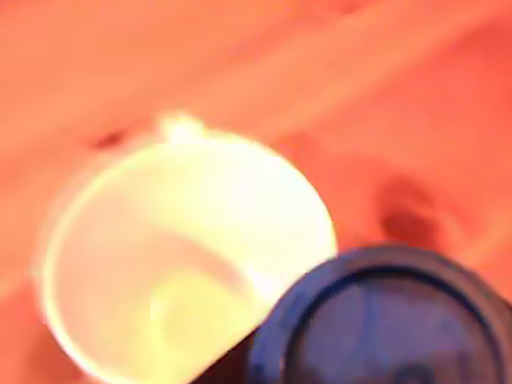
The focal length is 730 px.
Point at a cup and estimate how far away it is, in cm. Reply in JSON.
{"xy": [180, 241], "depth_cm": 26.5}
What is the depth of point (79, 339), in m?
0.201
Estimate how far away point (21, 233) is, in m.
0.303
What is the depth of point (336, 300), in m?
0.093
